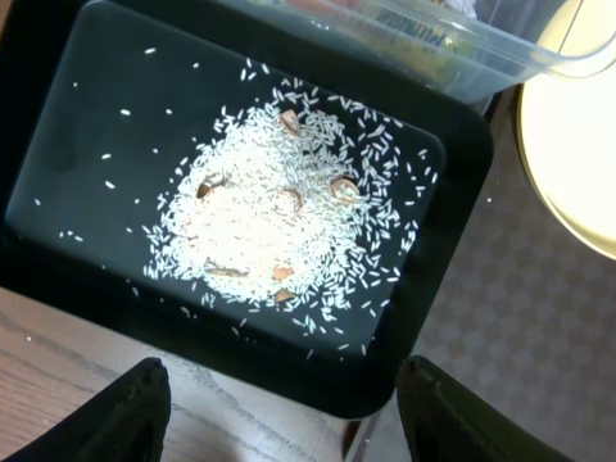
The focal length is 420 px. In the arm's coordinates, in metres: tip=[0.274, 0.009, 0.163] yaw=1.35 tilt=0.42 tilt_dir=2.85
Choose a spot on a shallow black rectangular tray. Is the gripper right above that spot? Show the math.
Shallow black rectangular tray: at (55, 84)
Where the gripper would land: (270, 275)
Error right in the picture ≈ -0.134 m
Error up in the picture ≈ 0.119 m
Picture right, in the arm's axes = (cos(yaw), sin(yaw)) = (cos(1.35), sin(1.35)) = (0.219, 0.976)
Picture up, in the arm's axes = (-sin(yaw), cos(yaw)) = (-0.976, 0.219)
Move = error right · picture right + error up · picture up = -0.134 · (0.219, 0.976) + 0.119 · (-0.976, 0.219) = (-0.145, -0.105) m
Goal = tip + move = (0.274, 0.009) + (-0.145, -0.105) = (0.129, -0.096) m
Length of the move = √((-0.145)² + (-0.105)²) = 0.179 m
Lined up (within 0.02 m)? 0.179 ≥ 0.02, so no
